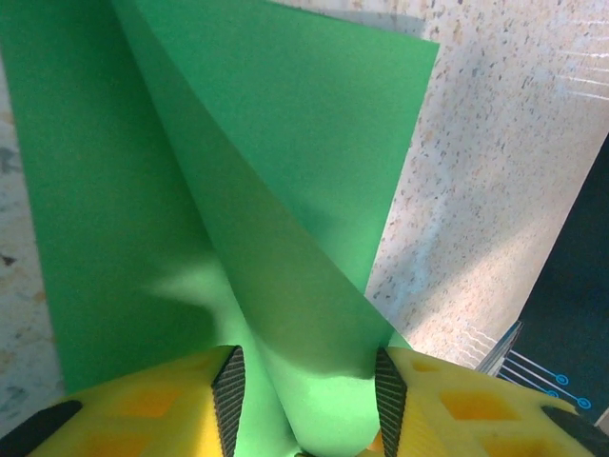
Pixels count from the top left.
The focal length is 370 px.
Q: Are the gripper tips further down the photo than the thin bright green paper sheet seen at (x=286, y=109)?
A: Yes.
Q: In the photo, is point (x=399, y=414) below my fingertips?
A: Yes.
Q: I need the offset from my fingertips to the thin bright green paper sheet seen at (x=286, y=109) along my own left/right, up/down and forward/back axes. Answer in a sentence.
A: The hand-frame displacement from the fingertips to the thin bright green paper sheet seen at (x=286, y=109) is 0.2 inches left, 2.3 inches up and 0.6 inches forward.
